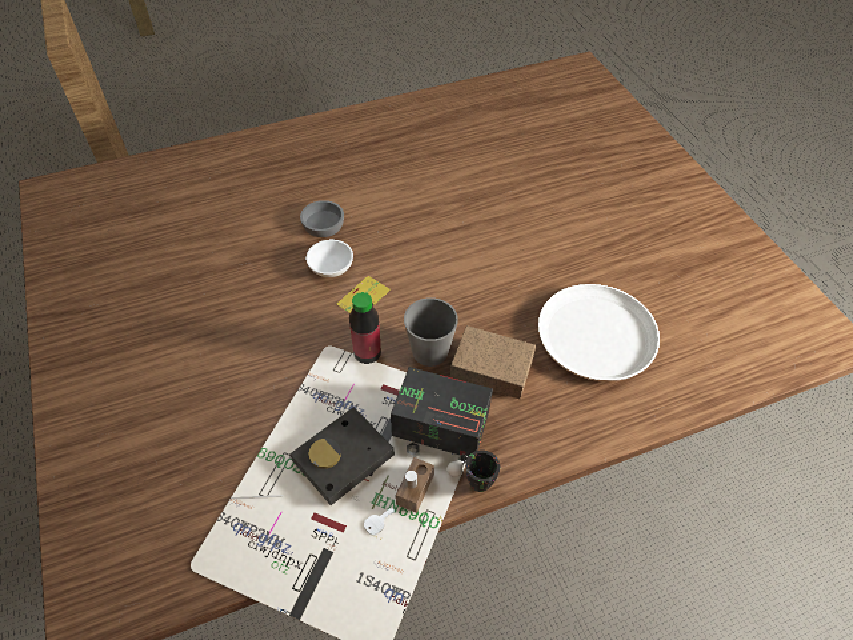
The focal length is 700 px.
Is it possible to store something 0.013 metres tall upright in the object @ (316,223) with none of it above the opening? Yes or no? yes
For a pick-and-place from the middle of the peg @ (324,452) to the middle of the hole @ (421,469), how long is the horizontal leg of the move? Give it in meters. 0.145
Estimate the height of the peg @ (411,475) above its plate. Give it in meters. 0.025
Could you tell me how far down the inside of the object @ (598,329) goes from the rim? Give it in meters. 0.018
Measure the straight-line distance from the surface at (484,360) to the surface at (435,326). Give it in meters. 0.109
